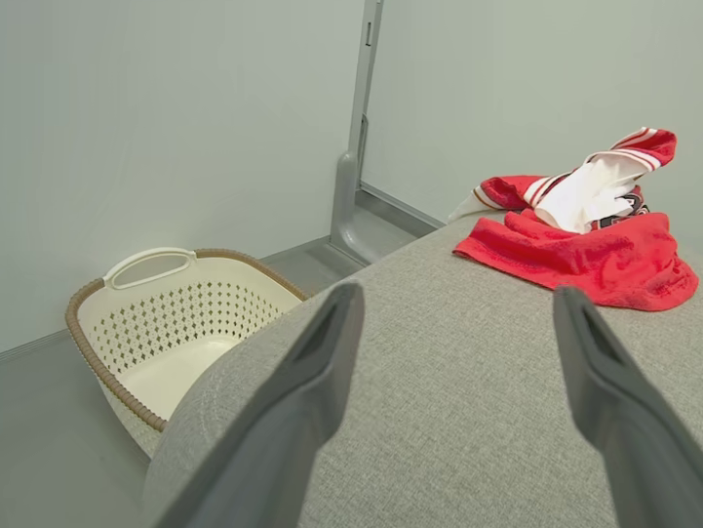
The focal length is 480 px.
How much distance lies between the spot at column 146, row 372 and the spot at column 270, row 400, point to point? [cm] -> approx 70.0 centimeters
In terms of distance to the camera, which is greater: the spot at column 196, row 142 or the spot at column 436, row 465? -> That's the spot at column 196, row 142.
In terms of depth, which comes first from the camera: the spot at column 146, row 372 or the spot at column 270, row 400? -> The spot at column 270, row 400, it seems.
